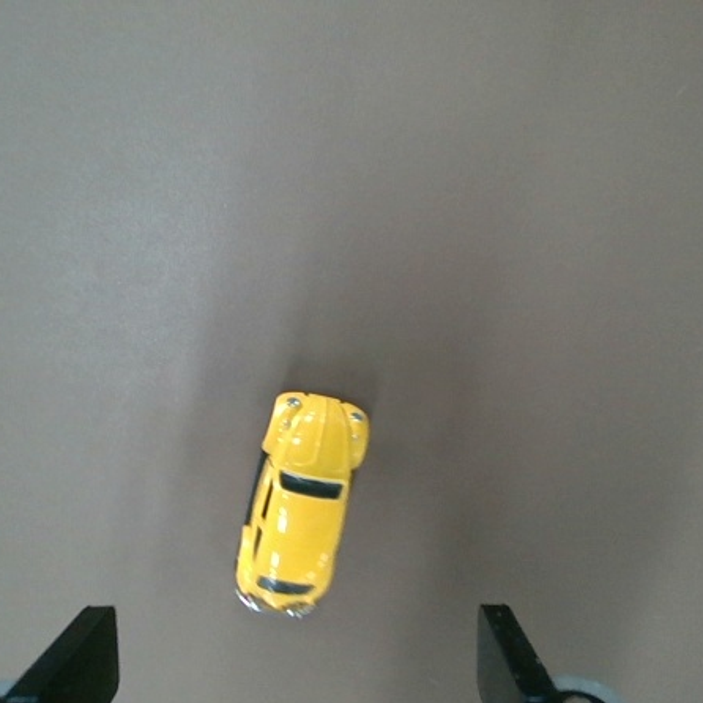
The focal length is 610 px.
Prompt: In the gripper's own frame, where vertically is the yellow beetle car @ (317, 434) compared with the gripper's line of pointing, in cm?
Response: 2.9 cm up.

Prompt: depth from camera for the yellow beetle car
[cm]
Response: Its depth is about 28.3 cm.

